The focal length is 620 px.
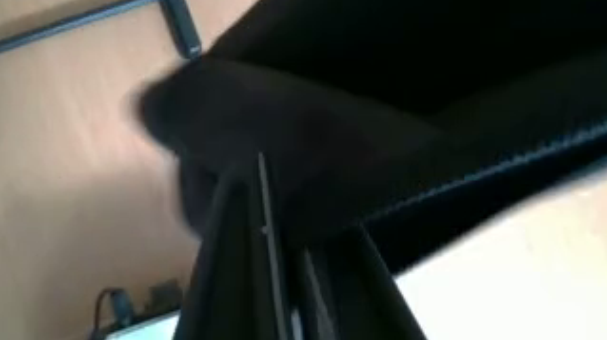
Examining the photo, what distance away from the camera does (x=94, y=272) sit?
1.067m

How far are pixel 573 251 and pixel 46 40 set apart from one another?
114.4 centimetres

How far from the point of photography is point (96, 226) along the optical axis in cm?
107.1

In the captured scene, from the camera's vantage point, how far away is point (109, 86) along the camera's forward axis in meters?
1.085

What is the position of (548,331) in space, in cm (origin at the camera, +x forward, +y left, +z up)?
(136.2, -51.1, -34.2)

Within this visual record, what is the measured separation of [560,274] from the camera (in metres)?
1.377

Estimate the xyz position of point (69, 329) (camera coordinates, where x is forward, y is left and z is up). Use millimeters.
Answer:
(1049, 415, -282)

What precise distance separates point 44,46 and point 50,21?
4.4cm

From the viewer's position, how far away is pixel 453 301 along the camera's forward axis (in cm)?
129.2

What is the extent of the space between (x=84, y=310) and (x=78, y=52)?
1.502 ft

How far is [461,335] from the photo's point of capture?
4.248 ft

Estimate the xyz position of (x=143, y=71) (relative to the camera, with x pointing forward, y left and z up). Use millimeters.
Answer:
(1106, 290, 179)

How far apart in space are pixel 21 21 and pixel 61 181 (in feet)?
0.927

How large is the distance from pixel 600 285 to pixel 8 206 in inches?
48.07

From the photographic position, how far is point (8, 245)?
1.020 m

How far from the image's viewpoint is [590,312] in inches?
55.02

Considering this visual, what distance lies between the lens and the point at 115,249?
1081 millimetres
